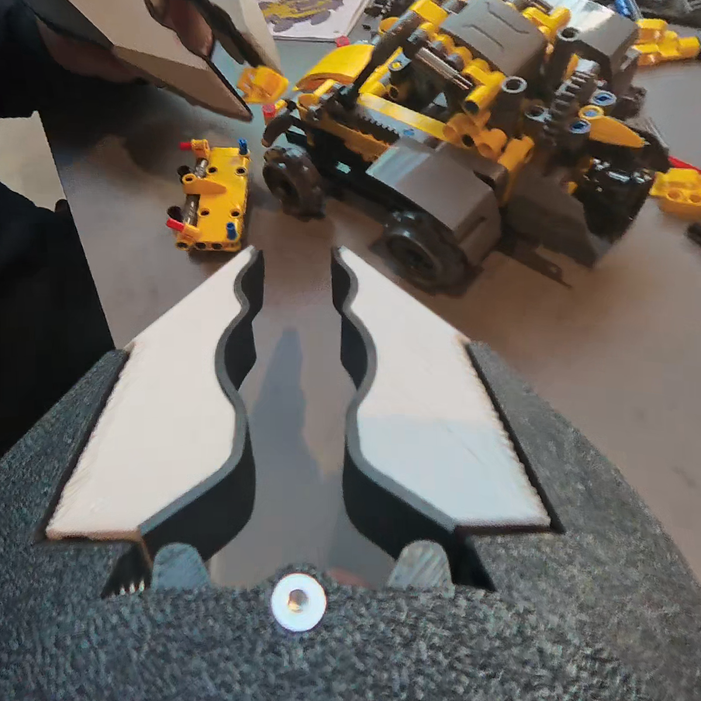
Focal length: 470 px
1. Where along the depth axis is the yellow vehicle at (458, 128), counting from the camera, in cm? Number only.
17.7
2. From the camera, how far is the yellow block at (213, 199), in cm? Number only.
24.0
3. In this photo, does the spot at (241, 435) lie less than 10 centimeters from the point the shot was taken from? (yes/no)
yes
